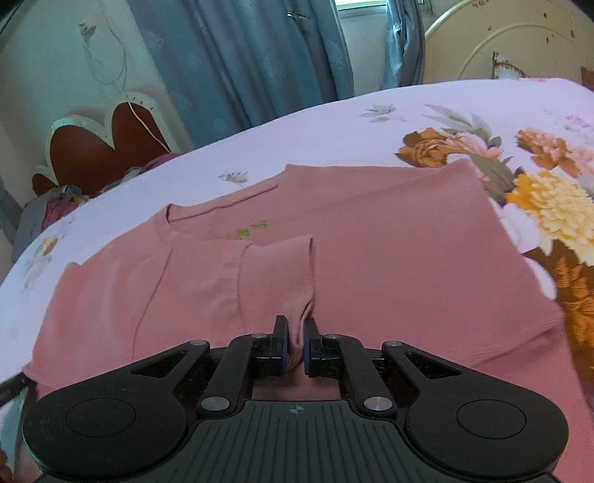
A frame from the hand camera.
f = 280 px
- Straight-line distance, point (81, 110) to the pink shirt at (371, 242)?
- 178.5 cm
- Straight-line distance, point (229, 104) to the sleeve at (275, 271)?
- 119.2 cm
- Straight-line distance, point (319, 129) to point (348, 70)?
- 86.6 cm
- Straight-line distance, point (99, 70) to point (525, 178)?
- 174.9 cm
